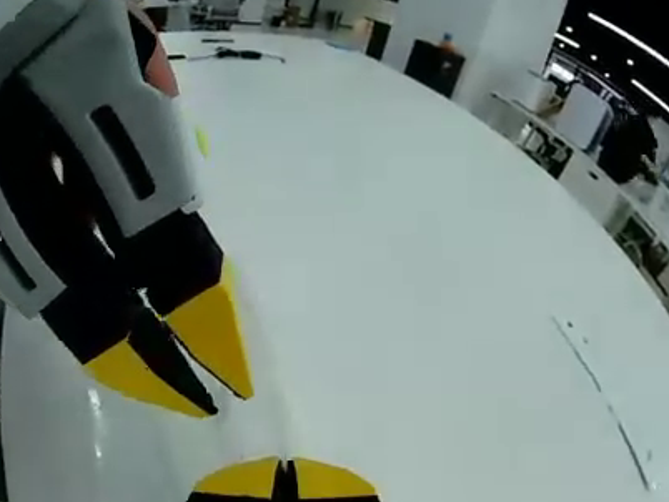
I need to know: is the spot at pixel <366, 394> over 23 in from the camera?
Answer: No
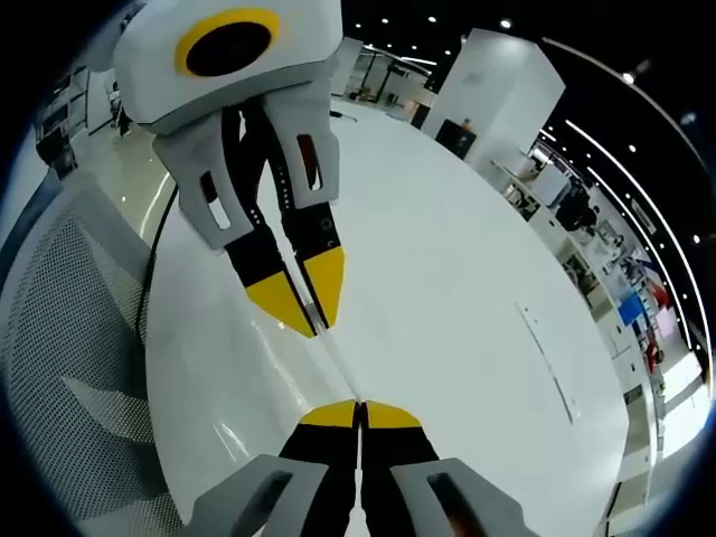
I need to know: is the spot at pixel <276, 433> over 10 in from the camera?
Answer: No
